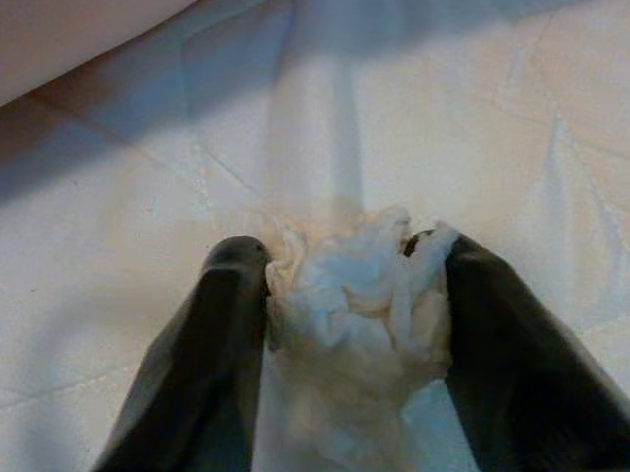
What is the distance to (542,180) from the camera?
0.105m

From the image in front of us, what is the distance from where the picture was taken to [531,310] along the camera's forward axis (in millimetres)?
70

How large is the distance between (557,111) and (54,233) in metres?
0.132

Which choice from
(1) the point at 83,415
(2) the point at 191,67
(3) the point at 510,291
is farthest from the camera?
(2) the point at 191,67

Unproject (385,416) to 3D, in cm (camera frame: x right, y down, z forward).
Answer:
(1.3, 3.3, 8.0)

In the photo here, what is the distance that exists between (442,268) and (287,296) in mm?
31

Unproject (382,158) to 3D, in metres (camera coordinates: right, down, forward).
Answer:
(0.016, -0.019, 0.106)

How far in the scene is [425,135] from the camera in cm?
10.9

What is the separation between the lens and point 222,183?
10.9 centimetres

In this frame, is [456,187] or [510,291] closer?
[510,291]

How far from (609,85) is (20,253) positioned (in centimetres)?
15.7

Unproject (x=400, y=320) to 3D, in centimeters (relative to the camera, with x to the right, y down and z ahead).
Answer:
(1.6, 1.5, 8.0)

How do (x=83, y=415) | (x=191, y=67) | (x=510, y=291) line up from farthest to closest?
(x=191, y=67) → (x=83, y=415) → (x=510, y=291)

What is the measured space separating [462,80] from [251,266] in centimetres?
7.5

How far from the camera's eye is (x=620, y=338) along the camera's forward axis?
9.5 cm

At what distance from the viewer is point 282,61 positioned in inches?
4.57

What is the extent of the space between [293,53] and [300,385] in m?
0.085

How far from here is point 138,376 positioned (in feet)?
0.214

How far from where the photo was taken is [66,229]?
109 millimetres

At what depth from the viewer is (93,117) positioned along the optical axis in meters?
0.117

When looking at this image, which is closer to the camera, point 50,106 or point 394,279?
point 394,279

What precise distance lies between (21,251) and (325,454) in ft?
0.290

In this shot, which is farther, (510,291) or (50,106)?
(50,106)
